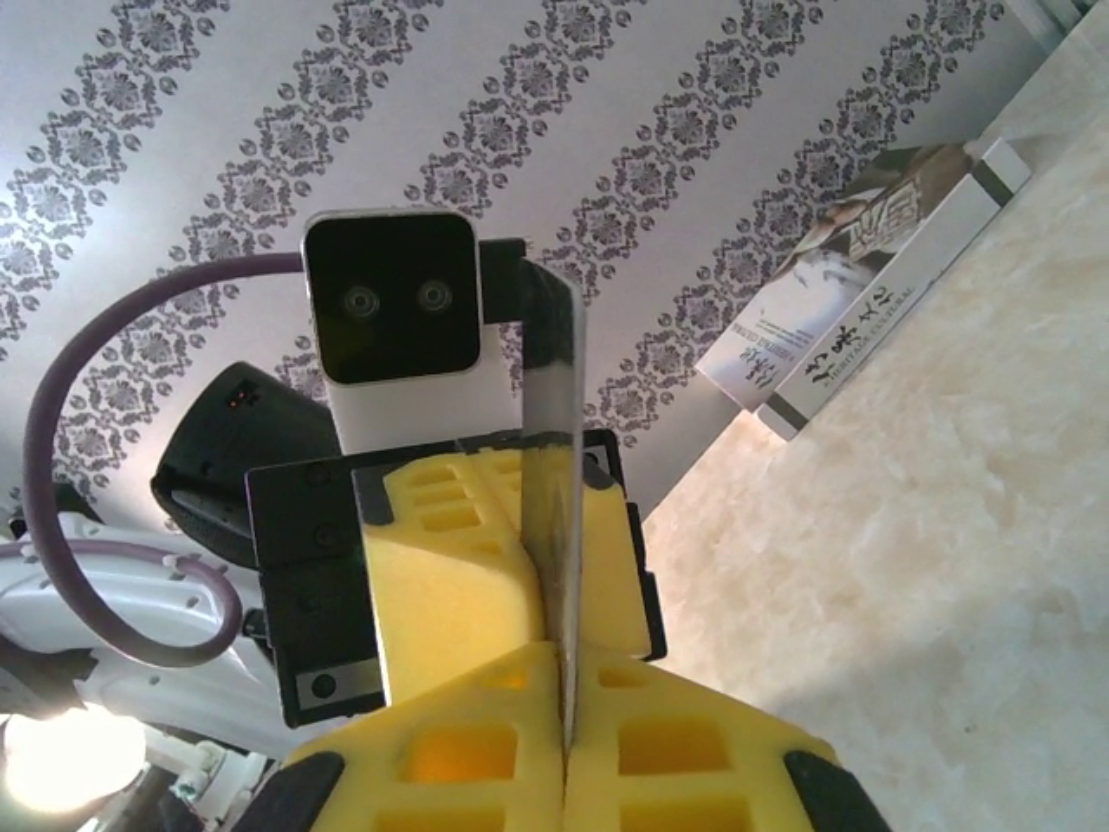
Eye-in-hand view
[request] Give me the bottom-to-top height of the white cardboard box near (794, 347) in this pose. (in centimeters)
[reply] 4.1
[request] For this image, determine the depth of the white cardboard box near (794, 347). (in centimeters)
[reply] 56.0
